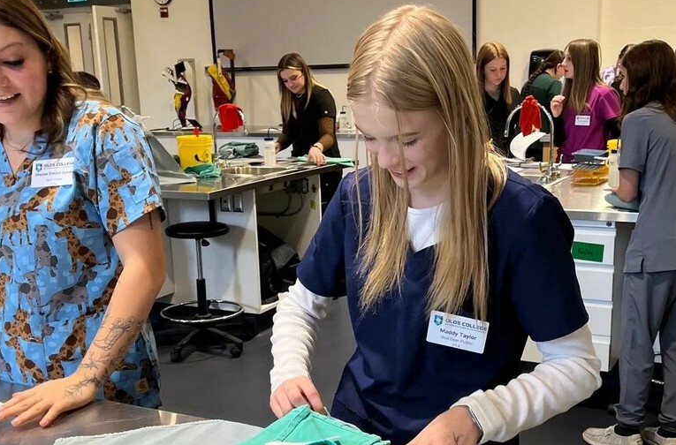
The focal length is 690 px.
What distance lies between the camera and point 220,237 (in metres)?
3.66

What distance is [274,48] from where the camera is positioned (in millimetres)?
6680

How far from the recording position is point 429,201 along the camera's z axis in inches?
40.4

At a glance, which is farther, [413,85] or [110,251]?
[110,251]

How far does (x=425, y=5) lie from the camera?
0.97m

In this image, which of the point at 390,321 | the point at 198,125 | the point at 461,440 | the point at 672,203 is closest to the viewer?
the point at 461,440

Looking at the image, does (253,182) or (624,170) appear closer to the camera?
(624,170)

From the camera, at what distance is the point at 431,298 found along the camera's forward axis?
3.26ft

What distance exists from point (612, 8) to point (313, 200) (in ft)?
10.2

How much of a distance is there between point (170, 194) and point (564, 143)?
2205 mm

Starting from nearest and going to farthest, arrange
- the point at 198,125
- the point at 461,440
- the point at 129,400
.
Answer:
the point at 461,440
the point at 129,400
the point at 198,125

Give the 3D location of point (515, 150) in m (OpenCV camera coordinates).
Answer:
(0.90, -0.36, 3.48)

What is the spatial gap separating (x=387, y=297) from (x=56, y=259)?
57 centimetres

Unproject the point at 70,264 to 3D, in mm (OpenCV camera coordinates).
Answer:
(-456, 71, 1172)

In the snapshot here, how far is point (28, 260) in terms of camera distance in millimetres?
1170

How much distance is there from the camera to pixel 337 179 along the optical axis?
4.40 m

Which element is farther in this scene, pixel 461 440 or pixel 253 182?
pixel 253 182

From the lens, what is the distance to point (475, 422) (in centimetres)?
88

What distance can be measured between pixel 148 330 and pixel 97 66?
6477 millimetres

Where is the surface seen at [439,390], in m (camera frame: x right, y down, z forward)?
(0.15, 0.25, 1.01)

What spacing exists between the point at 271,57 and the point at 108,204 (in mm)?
5771

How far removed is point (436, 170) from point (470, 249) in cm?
12

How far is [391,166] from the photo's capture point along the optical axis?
923 mm
